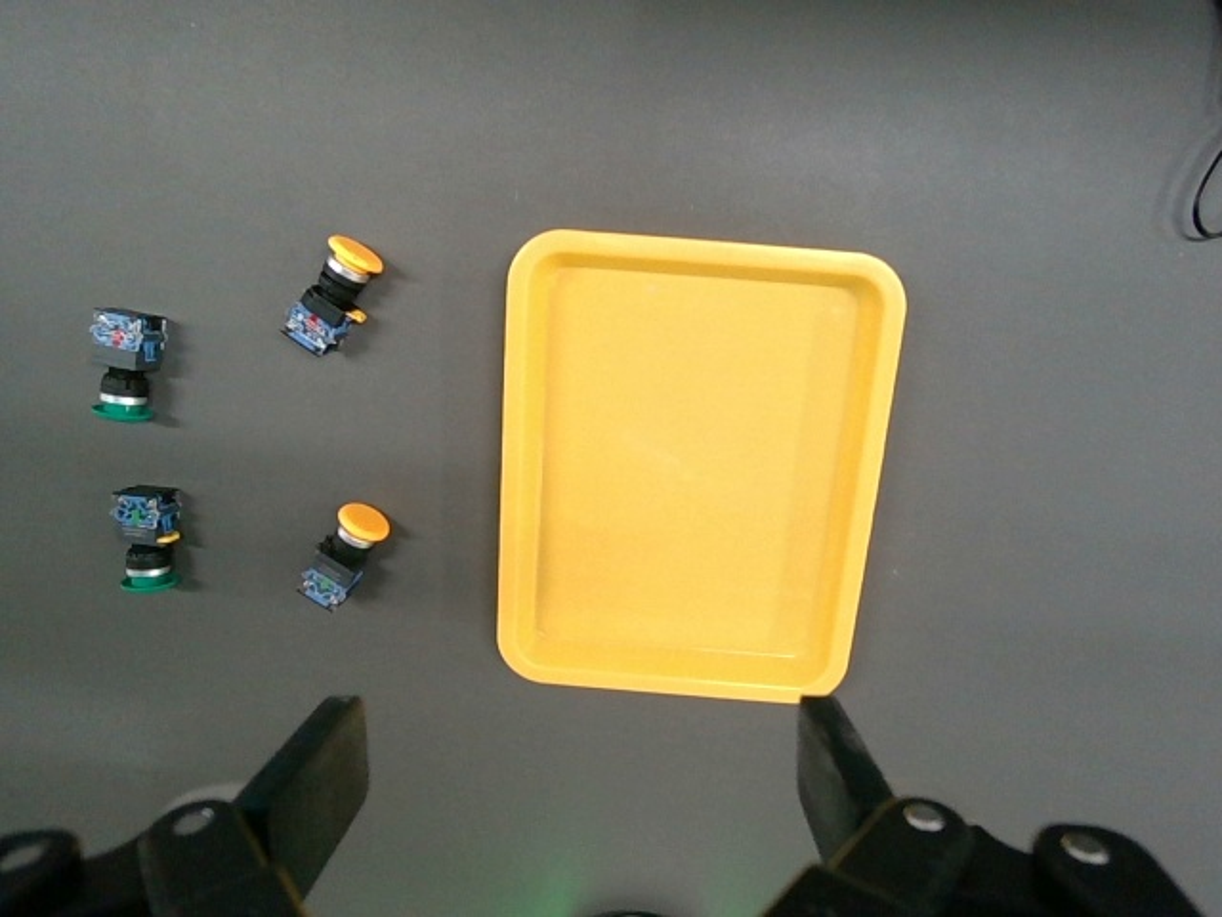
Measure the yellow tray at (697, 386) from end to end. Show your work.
Real span ~ 33.1 cm
Edges: (674, 691), (710, 242)
Span in the image = sqrt((710 - 674)**2 + (691 - 242)**2) = 450 px
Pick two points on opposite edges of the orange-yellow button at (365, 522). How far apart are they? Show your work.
Real span ~ 3.6 cm
Edges: (339, 516), (387, 528)
Span in the image = sqrt((387 - 339)**2 + (528 - 516)**2) = 49 px
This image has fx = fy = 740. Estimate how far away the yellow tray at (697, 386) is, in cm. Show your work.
Distance from the camera = focal length * real span / span in the image = 740 * 33.1 / 450 = 54.4 cm
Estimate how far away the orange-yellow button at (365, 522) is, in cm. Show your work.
Distance from the camera = focal length * real span / span in the image = 740 * 3.6 / 49 = 54.4 cm
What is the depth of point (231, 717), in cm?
62.4
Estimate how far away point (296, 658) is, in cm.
60.8
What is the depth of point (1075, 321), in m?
0.511
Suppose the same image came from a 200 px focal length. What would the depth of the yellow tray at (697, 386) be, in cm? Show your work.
Distance from the camera = focal length * real span / span in the image = 200 * 33.1 / 450 = 14.7 cm
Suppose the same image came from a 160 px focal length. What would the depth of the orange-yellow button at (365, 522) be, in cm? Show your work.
Distance from the camera = focal length * real span / span in the image = 160 * 3.6 / 49 = 11.8 cm
